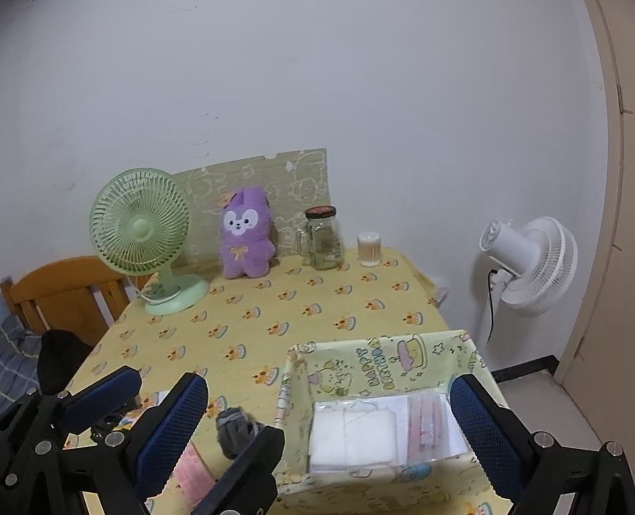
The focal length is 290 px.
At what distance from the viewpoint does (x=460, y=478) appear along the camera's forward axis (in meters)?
0.16

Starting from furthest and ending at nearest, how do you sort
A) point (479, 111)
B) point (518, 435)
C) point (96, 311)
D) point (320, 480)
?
point (96, 311)
point (479, 111)
point (320, 480)
point (518, 435)

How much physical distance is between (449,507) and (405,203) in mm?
717

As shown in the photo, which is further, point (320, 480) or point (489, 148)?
point (489, 148)

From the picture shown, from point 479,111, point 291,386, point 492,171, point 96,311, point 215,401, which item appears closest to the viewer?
point 291,386

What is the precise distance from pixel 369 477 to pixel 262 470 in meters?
0.12

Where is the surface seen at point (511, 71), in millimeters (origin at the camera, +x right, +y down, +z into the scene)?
(562, -585, 609)

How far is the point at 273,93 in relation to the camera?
66.1 centimetres

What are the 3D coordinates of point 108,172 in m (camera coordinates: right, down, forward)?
(-0.625, -0.277, 0.698)

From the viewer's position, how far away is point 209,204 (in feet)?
2.50

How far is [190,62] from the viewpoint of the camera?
23.88 inches

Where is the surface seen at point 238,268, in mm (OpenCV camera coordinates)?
(-194, 24, 708)

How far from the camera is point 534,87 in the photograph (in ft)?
2.03

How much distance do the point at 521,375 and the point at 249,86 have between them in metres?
1.59

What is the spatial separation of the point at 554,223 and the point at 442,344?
2.001ft

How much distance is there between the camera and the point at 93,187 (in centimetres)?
70.8

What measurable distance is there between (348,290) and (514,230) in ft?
1.55

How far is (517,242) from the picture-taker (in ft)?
2.05

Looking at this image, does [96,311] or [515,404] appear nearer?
[96,311]

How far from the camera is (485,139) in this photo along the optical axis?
0.70m

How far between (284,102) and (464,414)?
751mm

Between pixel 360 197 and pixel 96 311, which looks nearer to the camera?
pixel 360 197

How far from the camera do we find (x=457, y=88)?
25.59 inches
